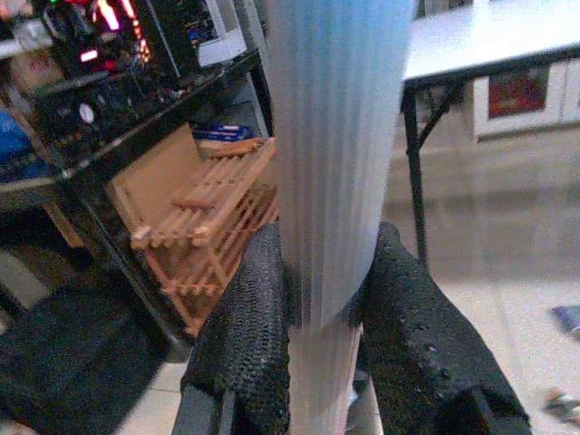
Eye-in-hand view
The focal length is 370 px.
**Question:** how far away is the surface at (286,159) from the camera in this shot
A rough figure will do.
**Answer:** It's about 0.06 m away.

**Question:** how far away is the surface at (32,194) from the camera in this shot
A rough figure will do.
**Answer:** It's about 0.91 m away.

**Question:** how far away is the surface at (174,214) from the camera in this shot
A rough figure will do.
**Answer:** It's about 1.04 m away.

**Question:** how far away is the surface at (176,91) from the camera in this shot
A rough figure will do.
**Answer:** It's about 1.29 m away.

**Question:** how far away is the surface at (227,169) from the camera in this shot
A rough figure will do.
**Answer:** It's about 1.22 m away.

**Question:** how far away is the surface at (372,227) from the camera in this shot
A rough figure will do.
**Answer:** It's about 0.07 m away.

